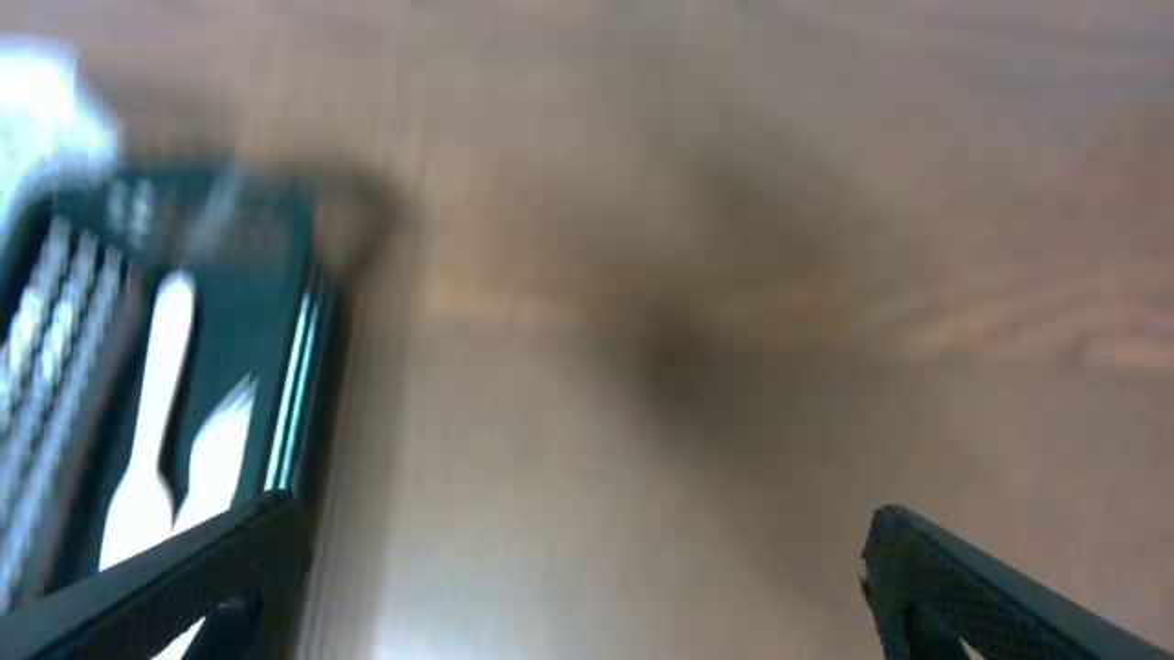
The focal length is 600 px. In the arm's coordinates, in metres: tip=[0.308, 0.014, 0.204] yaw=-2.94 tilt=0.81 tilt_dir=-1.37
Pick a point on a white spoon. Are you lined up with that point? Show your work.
White spoon: pixel (140, 512)
Where the gripper would land if it went straight down: (578, 561)
Error right in the picture ≈ -0.217 m
Error up in the picture ≈ 0.019 m
Picture right, in the arm's axes = (cos(yaw), sin(yaw)) = (cos(-2.94), sin(-2.94)) = (-0.980, -0.200)
Picture up, in the arm's axes = (-sin(yaw), cos(yaw)) = (0.200, -0.980)
Move = error right · picture right + error up · picture up = -0.217 · (-0.980, -0.200) + 0.019 · (0.200, -0.980) = (0.216, 0.025) m
Target = tip + move = (0.308, 0.014) + (0.216, 0.025) = (0.524, 0.039) m
Length of the move = √(0.216² + 0.025²) = 0.217 m
Lined up (within 0.02 m)? 0.217 ≥ 0.02, so no
